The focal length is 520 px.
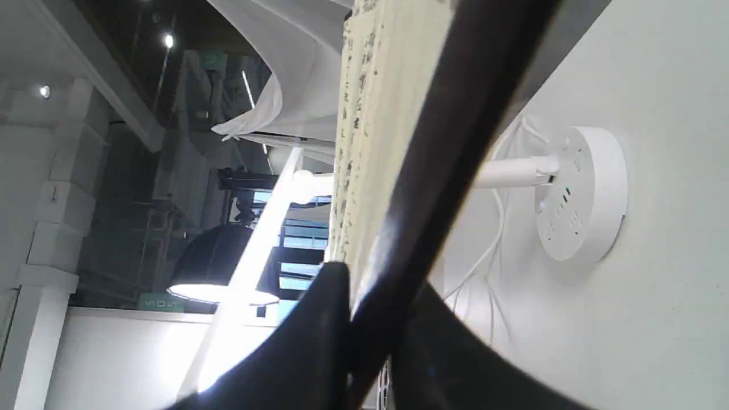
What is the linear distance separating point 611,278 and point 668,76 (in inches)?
7.43

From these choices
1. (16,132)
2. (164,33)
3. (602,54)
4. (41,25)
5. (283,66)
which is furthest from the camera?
(164,33)

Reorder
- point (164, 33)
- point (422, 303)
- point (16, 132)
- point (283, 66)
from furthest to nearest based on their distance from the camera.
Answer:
point (164, 33)
point (16, 132)
point (283, 66)
point (422, 303)

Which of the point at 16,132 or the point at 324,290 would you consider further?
the point at 16,132

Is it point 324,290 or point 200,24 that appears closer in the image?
point 324,290

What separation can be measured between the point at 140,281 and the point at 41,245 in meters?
1.443

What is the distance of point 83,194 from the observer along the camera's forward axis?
13.273ft

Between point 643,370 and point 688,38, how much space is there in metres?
0.271

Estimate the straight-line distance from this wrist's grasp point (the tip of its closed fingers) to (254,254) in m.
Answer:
0.316

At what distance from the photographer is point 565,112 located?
0.612 metres

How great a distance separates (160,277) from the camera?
16.883 feet

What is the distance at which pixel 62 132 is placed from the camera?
3959 mm

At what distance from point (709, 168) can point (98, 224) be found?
4.678 metres

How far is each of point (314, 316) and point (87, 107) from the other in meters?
4.563

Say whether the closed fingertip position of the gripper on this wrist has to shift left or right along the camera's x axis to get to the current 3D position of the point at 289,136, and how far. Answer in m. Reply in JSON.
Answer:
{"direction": "left", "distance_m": 0.402}

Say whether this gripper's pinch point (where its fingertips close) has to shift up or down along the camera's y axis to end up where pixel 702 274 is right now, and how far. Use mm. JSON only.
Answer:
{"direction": "down", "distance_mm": 41}

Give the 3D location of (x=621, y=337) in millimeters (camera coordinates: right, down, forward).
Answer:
(226, 145, 464)

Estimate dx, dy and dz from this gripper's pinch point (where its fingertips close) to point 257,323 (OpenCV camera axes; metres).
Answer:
(-0.868, 1.124, 3.907)

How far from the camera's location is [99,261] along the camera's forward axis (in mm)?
4330

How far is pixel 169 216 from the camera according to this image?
5279 mm

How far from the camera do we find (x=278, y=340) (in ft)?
0.263

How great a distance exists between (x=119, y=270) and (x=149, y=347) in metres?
1.200

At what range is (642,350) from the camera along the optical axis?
0.433 m

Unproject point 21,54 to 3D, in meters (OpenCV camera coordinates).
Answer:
(-2.510, -0.881, 3.745)

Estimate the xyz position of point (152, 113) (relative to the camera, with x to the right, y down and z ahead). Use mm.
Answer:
(-2033, -594, 4867)

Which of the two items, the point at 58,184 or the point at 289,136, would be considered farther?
the point at 58,184

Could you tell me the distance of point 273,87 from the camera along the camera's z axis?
7.166ft
